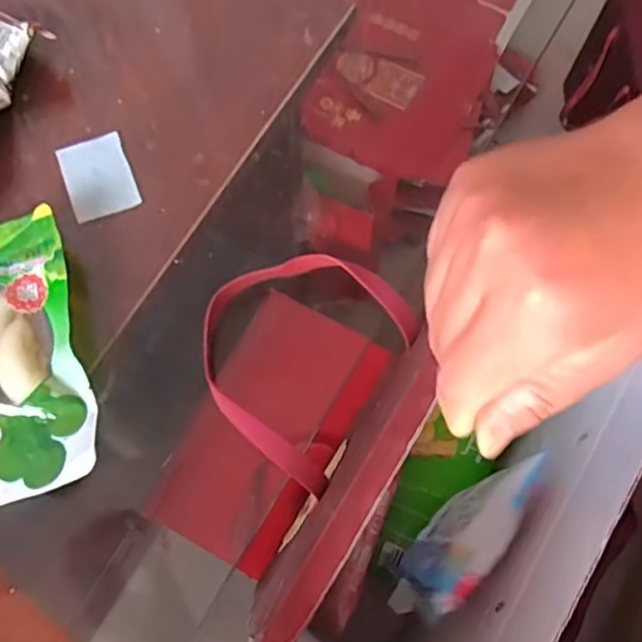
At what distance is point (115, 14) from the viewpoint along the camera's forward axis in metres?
1.186

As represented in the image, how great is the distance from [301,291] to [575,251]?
0.557 m

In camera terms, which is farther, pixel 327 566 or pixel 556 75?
pixel 556 75

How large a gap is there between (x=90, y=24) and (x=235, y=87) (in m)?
0.869

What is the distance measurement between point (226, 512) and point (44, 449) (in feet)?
0.768

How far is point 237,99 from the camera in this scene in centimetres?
42.7

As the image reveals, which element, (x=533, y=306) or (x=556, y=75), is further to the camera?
(x=556, y=75)

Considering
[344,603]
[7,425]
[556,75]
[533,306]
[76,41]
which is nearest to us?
[533,306]

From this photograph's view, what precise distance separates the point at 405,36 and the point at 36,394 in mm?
835

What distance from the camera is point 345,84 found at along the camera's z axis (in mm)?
924

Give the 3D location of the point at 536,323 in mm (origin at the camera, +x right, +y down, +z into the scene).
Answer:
(66, 1, 192)

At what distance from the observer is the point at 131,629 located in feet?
1.288

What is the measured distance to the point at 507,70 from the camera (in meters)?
1.008

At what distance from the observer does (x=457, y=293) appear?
0.691 feet

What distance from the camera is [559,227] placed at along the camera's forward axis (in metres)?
0.195

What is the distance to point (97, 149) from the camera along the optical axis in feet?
1.360

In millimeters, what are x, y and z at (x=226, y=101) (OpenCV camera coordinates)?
(-63, -142, 424)

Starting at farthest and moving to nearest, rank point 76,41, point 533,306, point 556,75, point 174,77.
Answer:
point 76,41
point 556,75
point 174,77
point 533,306

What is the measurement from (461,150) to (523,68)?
221 millimetres

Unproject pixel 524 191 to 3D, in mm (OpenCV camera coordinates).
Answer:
(64, -40, 206)

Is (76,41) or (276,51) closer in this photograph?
(276,51)

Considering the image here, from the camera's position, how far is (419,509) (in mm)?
443

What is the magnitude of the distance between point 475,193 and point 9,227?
284mm
